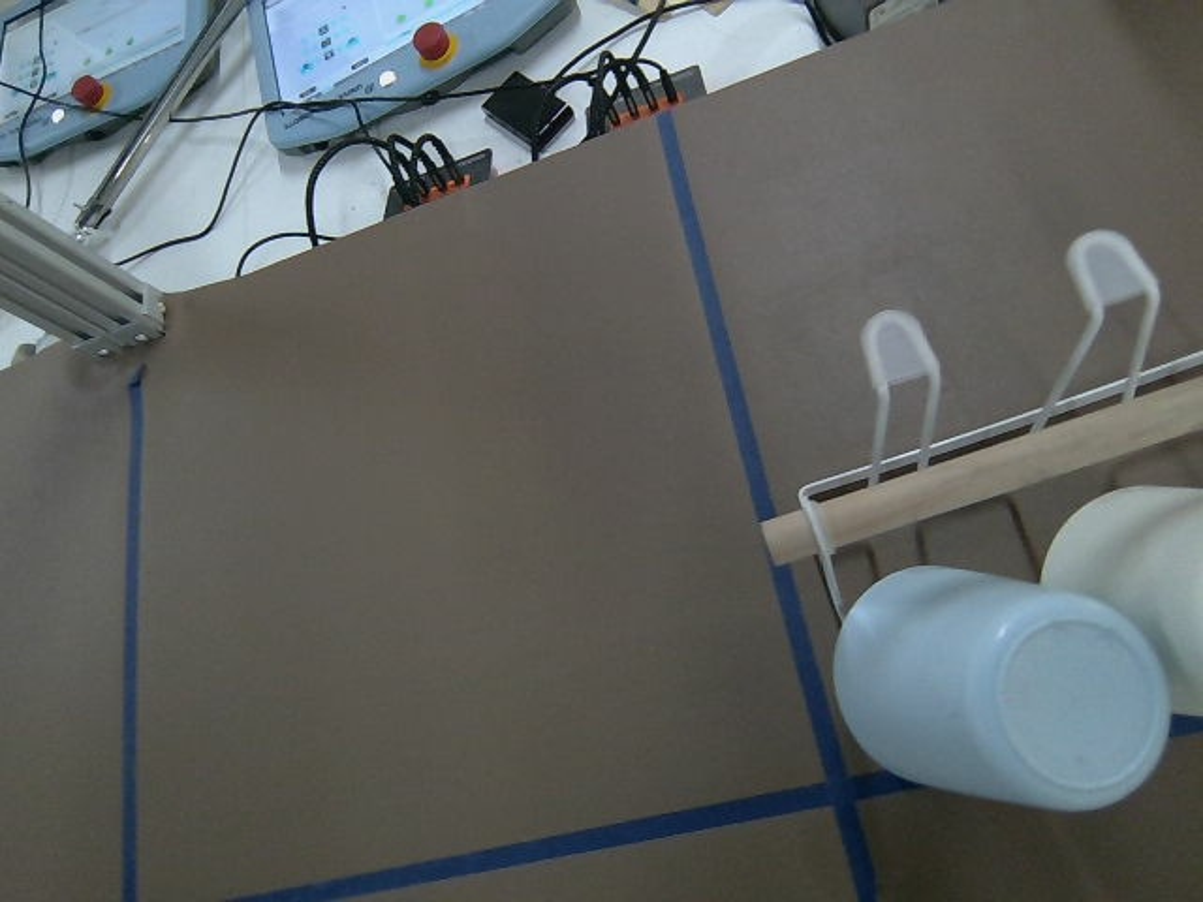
<question>Any idea how wide the cup at (x=991, y=686) is? Reply in plain English.</question>
<answer>My estimate is 6 centimeters.</answer>
<question>How much does the cup at (x=991, y=686) measure along its longest side? Reply in plain English.</question>
<answer>Looks like 10 centimeters.</answer>
